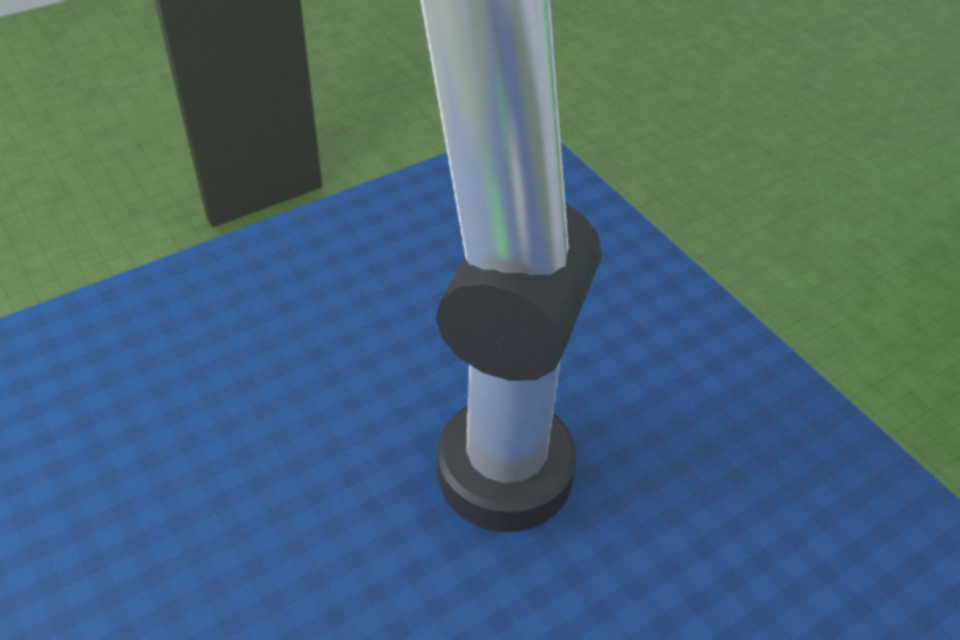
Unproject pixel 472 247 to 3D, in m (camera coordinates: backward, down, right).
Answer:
(-0.527, -0.039, -0.004)

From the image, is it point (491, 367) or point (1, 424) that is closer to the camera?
point (491, 367)

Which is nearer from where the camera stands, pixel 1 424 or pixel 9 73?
pixel 1 424

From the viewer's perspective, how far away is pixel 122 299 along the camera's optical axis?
82.7 centimetres

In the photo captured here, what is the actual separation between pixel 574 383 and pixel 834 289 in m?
1.579

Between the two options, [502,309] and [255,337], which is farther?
[255,337]

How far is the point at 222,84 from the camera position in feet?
6.625

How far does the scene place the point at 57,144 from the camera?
2449 mm

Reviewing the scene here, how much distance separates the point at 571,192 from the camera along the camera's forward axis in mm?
940

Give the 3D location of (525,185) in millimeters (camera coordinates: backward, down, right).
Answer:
(-486, -68, 23)

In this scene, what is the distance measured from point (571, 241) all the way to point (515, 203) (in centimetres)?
7.2

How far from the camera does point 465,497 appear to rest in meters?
0.667

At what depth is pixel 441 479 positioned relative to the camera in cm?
69.0

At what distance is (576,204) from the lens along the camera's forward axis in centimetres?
92.8

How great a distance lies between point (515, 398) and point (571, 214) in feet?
0.396

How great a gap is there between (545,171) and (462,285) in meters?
0.080

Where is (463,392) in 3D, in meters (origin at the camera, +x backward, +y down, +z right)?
(-0.769, 0.058, -0.013)

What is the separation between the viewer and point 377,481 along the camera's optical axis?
0.711 metres

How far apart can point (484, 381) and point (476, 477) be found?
10.1 cm

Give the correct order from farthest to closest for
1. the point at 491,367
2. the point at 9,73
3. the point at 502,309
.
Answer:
the point at 9,73 > the point at 491,367 > the point at 502,309

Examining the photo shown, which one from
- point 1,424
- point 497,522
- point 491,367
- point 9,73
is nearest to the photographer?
point 491,367

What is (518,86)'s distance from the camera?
44.7cm

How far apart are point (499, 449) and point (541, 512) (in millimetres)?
63
